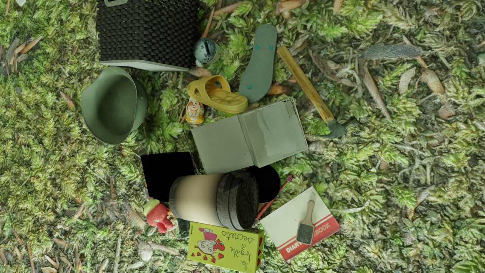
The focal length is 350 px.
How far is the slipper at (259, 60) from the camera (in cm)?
111.0
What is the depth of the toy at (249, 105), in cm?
113.0
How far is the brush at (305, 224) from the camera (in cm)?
105.1
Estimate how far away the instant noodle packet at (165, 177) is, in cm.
120.3
